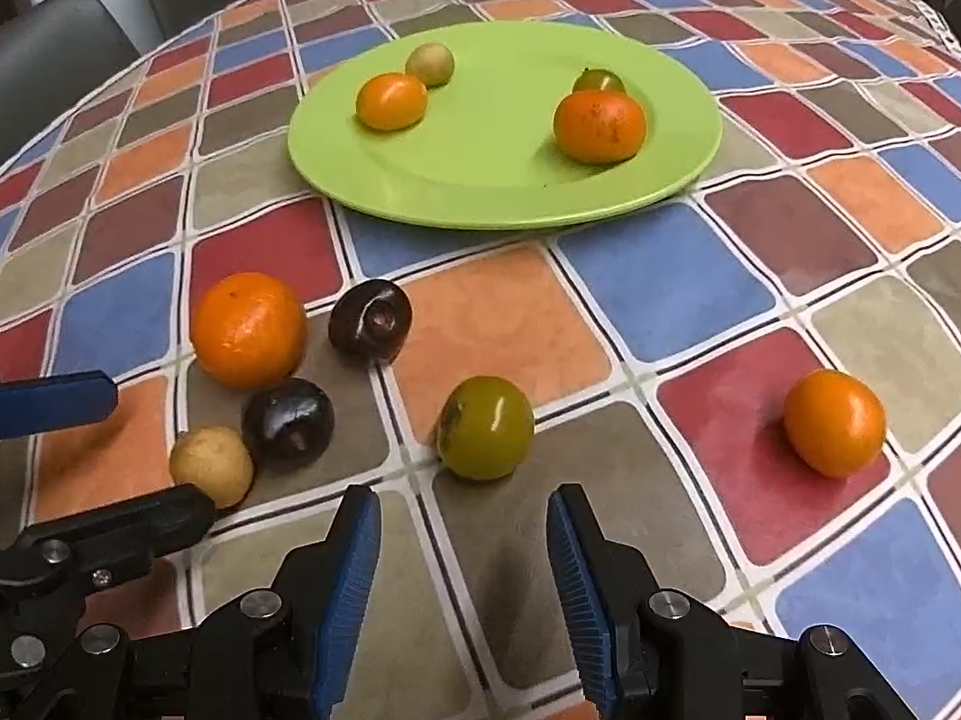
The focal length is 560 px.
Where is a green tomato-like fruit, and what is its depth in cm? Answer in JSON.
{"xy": [485, 428], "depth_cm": 14.3}
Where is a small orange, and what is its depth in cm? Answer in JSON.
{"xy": [835, 423], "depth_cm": 13.3}
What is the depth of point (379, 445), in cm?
16.8
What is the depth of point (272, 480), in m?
0.16
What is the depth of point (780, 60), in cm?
32.9
